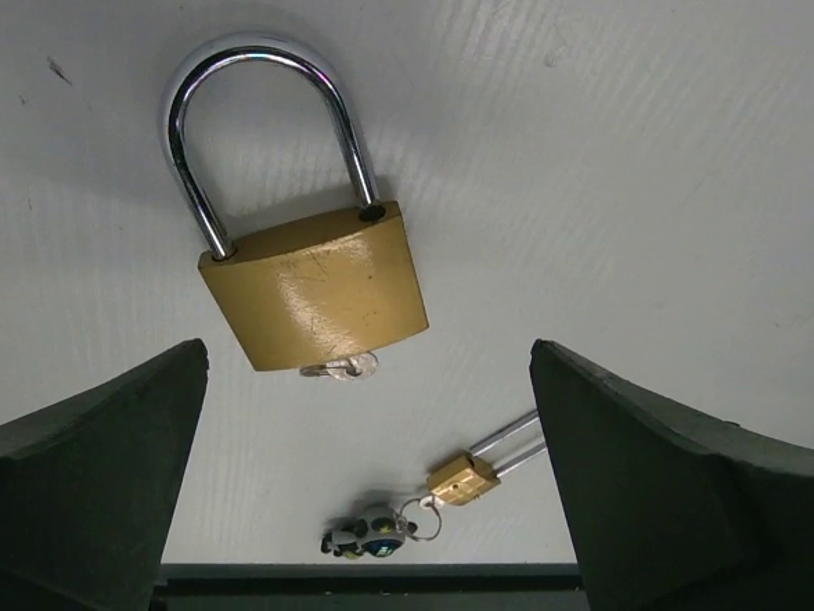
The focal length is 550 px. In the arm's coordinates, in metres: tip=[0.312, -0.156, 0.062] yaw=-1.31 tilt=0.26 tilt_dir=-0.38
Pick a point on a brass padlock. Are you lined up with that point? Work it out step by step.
Brass padlock: at (320, 288)
Going straight down, the gripper lands at: (353, 282)
Offset right in the image ≈ -0.011 m
Offset up in the image ≈ -0.001 m
Image right, in the arm's axes = (cos(yaw), sin(yaw)) = (cos(-1.31), sin(-1.31)) = (0.258, -0.966)
Image up, in the arm's axes = (-sin(yaw), cos(yaw)) = (0.966, 0.258)
Move = offset right · image right + offset up · image up = -0.011 · (0.258, -0.966) + (-0.001) · (0.966, 0.258) = (-0.004, 0.010) m
New position = tip + move = (0.312, -0.156) + (-0.004, 0.010) = (0.308, -0.146) m
Length of the move = √((-0.004)² + 0.010²) = 0.011 m
Lined up (within 0.02 m)? 0.011 < 0.02, so yes
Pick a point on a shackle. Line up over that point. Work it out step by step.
Shackle: at (234, 49)
Going straight down, the gripper lands at: (353, 282)
Offset right in the image ≈ -0.028 m
Offset up in the image ≈ 0.067 m
Image right, in the arm's axes = (cos(yaw), sin(yaw)) = (cos(-1.31), sin(-1.31)) = (0.258, -0.966)
Image up, in the arm's axes = (-sin(yaw), cos(yaw)) = (0.966, 0.258)
Move = offset right · image right + offset up · image up = -0.028 · (0.258, -0.966) + 0.067 · (0.966, 0.258) = (0.057, 0.044) m
New position = tip + move = (0.312, -0.156) + (0.057, 0.044) = (0.369, -0.112) m
Length of the move = √(0.057² + 0.044²) = 0.072 m
Lined up already (within 0.02 m)? 0.072 ≥ 0.02, so no
